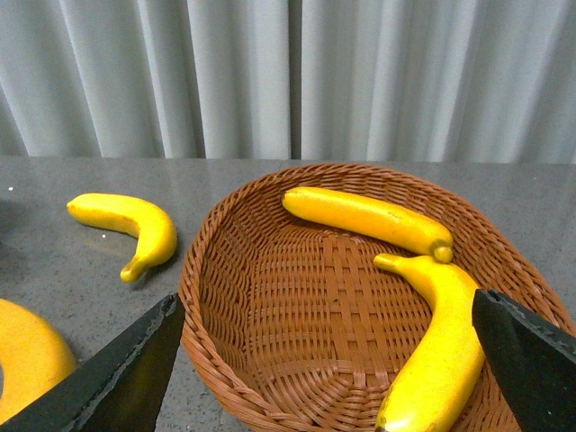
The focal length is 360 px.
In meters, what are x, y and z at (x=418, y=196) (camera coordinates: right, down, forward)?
(0.141, -0.026, 0.387)

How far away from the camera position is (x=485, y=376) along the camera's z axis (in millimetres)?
229

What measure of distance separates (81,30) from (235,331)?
53.3 cm

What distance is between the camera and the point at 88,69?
56.4 cm

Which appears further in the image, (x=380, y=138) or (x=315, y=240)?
(x=380, y=138)

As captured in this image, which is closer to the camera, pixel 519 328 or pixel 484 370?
pixel 519 328

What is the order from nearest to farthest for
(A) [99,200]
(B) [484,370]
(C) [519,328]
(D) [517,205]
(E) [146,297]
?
1. (C) [519,328]
2. (B) [484,370]
3. (E) [146,297]
4. (A) [99,200]
5. (D) [517,205]

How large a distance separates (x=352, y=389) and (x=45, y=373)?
0.618 feet

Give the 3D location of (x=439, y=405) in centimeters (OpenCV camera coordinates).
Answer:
(8.0, 9.9, 18.9)

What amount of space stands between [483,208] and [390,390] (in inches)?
14.04

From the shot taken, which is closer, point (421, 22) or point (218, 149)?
point (421, 22)

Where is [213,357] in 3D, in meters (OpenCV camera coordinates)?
(-0.040, 0.073, 0.190)

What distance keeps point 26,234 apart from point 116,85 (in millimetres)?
297

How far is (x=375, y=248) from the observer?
14.66 inches

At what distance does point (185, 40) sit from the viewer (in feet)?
1.877

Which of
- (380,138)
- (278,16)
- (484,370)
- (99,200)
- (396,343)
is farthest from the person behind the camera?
(380,138)

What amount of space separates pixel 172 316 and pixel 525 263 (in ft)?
0.891

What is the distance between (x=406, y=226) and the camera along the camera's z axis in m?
0.346

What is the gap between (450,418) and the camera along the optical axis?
188 mm

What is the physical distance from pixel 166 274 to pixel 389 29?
46.7 centimetres

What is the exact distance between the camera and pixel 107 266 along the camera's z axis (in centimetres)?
36.7

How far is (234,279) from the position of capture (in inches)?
12.44

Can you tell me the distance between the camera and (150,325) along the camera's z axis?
83 mm
